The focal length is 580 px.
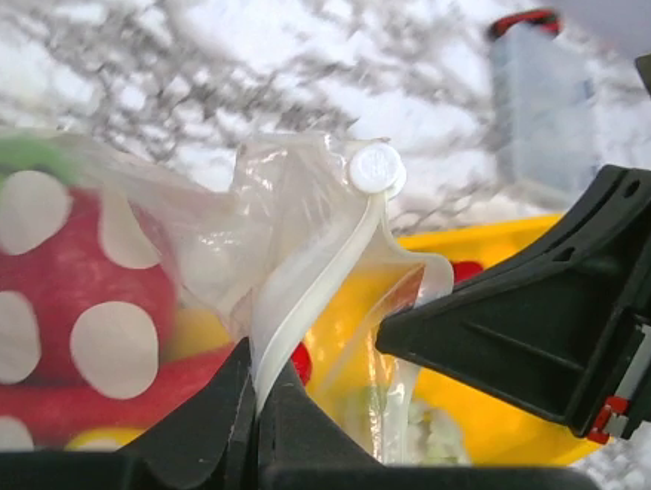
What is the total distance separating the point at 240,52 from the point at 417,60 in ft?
0.735

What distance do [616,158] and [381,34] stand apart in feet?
1.424

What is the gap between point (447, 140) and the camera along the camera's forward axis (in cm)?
66.2

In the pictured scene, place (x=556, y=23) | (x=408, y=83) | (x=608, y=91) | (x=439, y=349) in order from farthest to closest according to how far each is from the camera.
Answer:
1. (x=608, y=91)
2. (x=556, y=23)
3. (x=408, y=83)
4. (x=439, y=349)

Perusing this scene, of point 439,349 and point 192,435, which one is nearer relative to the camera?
point 192,435

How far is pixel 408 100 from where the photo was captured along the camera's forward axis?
64.1cm

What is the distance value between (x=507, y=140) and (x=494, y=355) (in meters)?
0.503

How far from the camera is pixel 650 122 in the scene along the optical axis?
94.8cm

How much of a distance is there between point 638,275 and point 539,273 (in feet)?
0.108

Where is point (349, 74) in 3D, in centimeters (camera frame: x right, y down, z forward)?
(2.3, -17.0, 59.8)

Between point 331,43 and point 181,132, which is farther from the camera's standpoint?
point 331,43

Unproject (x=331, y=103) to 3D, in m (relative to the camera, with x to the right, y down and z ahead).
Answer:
(0.005, -0.137, 0.577)

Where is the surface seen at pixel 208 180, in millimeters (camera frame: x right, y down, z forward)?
(-98, -53, 481)

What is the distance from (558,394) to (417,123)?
448 millimetres

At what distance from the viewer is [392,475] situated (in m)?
0.032

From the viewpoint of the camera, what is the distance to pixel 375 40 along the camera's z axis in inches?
24.86

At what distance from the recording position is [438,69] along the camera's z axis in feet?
2.230

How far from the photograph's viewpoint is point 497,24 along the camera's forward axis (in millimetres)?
738

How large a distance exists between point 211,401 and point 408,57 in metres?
0.614

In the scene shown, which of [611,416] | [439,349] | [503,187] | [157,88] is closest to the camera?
[611,416]

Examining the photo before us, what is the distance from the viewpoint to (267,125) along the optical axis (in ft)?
1.730

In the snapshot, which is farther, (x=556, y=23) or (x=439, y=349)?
(x=556, y=23)

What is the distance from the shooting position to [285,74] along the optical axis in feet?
1.809
